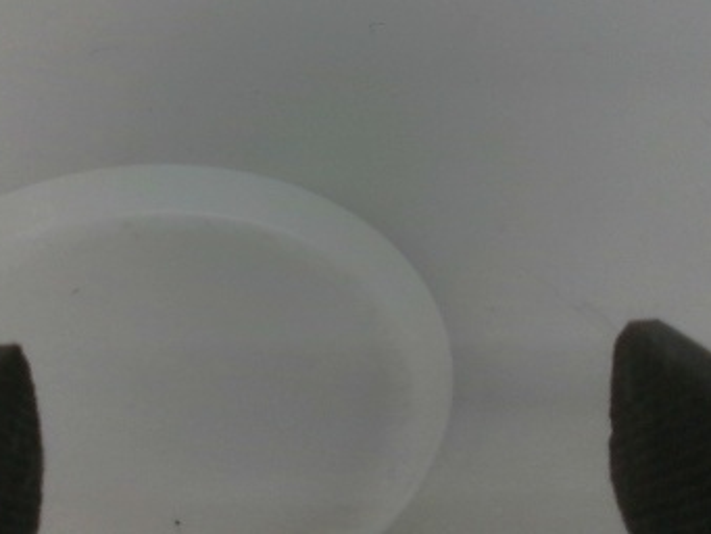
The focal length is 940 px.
Operator: For someone facing the lens head-on, which arm, left or right, would have to reach across their body to touch the white bowl located at <136, 328>?
(A) right (B) left
Robot: (B)
Operator: If this photo were flipped top to bottom, which half would the part of the white bowl located at <136, 328> appear in, left or right?
(A) right (B) left
Robot: (B)
